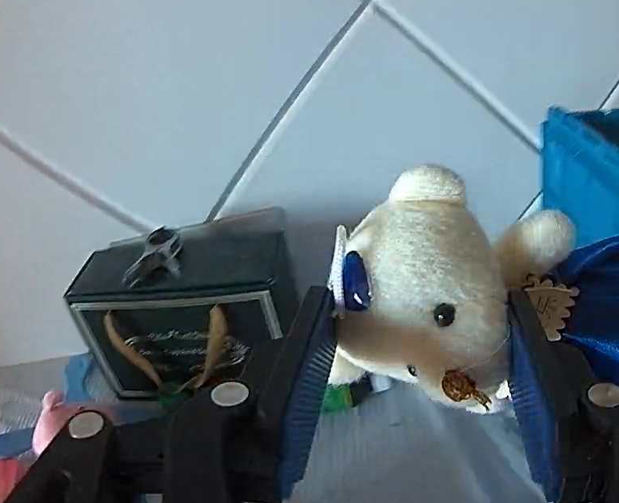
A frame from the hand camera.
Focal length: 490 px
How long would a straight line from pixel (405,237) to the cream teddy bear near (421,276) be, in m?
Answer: 0.010 meters.
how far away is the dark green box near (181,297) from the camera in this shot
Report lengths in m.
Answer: 0.525 meters.
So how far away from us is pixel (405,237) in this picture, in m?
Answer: 0.108 meters.
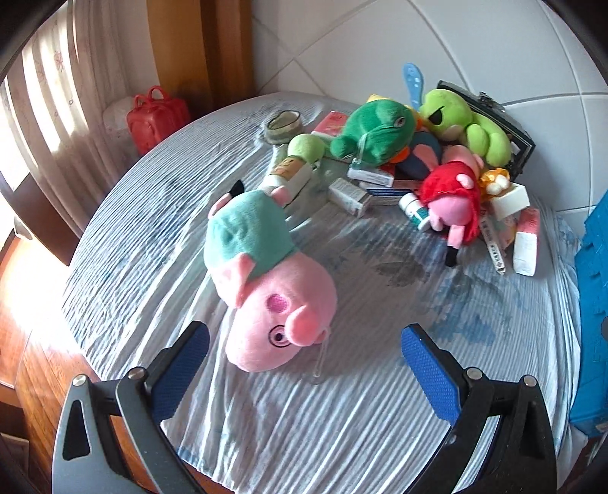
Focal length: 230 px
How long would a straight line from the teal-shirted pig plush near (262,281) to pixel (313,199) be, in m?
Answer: 0.186 meters.
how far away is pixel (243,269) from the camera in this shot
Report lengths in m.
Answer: 0.206 meters.
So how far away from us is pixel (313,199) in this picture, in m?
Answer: 0.347 meters.
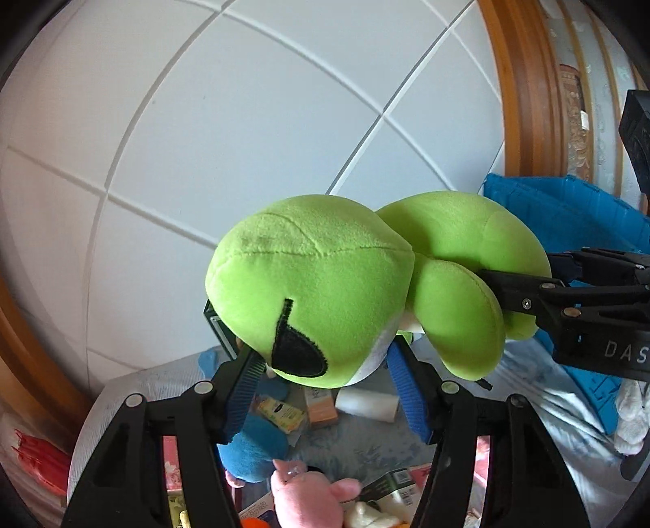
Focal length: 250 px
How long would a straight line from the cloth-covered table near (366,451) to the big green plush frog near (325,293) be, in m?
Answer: 0.383 meters.
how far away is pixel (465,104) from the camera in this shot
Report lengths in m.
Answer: 0.488 meters.
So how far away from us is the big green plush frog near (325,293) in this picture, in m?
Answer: 0.097 meters.
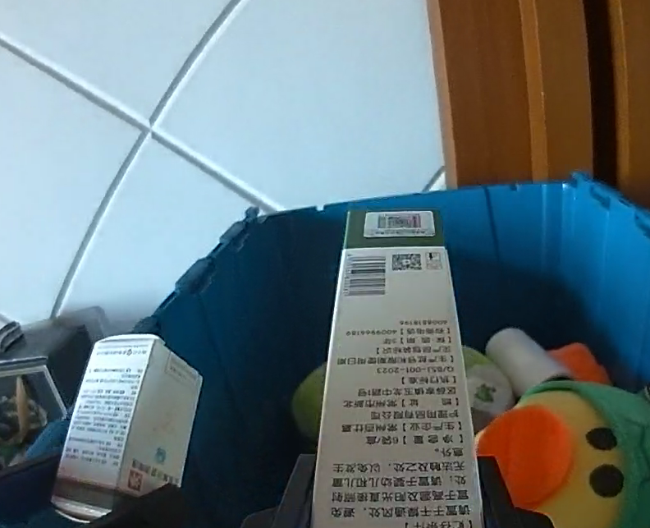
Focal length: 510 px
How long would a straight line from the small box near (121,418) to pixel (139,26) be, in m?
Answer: 0.703 meters.
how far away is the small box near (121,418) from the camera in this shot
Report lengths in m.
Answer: 0.141 meters.
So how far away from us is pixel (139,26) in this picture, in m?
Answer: 0.670 meters.
